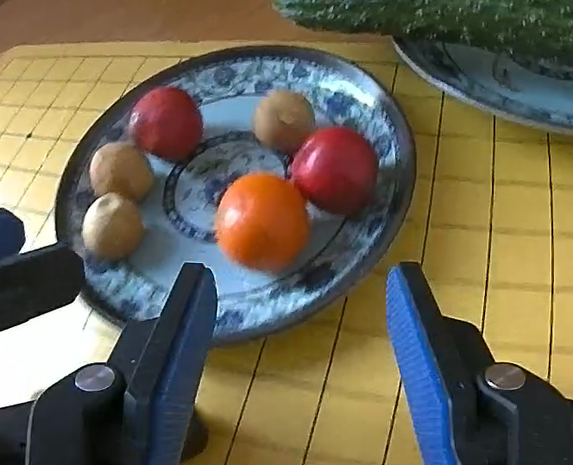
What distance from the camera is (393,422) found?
0.155 m

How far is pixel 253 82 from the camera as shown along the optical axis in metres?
0.243

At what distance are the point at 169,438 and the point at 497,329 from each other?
121 millimetres

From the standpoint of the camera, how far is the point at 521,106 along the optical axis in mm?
188

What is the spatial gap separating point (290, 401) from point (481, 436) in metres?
0.099

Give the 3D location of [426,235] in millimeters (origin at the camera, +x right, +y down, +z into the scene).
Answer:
(51, 2, 189)

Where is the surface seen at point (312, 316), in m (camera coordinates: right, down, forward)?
(0.008, 0.026, 0.164)

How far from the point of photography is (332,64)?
0.227 m

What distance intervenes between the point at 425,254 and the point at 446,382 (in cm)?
10.8

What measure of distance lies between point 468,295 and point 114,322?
0.397 ft

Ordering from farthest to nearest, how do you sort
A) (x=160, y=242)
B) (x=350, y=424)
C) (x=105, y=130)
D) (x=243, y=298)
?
(x=105, y=130)
(x=160, y=242)
(x=243, y=298)
(x=350, y=424)

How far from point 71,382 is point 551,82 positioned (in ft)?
0.707

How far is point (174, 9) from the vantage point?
1.043ft

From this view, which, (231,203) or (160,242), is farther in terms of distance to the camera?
(160,242)

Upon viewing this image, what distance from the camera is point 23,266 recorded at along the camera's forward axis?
131 mm

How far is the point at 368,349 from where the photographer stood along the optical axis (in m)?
0.170

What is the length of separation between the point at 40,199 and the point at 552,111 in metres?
0.231

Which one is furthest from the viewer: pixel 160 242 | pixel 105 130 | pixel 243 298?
pixel 105 130

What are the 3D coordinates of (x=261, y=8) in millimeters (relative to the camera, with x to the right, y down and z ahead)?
(-15, -133, 297)

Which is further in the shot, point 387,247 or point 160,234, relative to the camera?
point 160,234

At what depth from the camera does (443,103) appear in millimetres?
222

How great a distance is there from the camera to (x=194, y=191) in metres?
0.216

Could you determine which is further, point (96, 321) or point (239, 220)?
point (96, 321)
